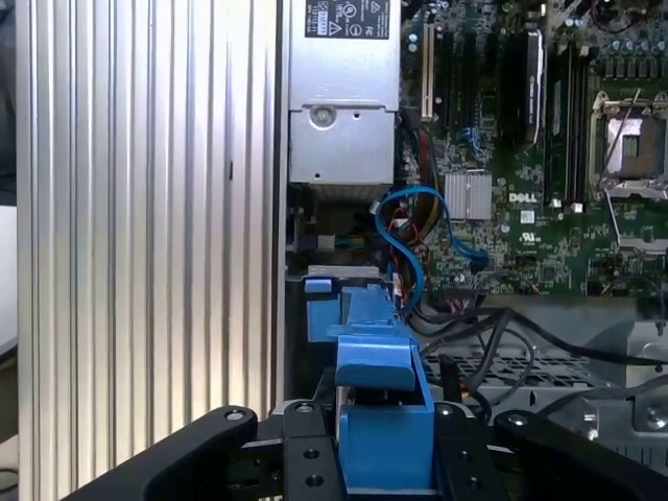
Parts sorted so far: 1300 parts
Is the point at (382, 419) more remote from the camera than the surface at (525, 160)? No.
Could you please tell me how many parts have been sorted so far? So far, 1300 parts have been sorted.
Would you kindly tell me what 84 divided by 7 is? It is 12.
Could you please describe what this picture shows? A black gripper is positioned over an open Dell computer, with a green circuit board, cables, a metal power supply and blue plastic parts in view, next to a ribbed silver metal surface.
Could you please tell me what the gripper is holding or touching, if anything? It seems to be at a blue plastic part.
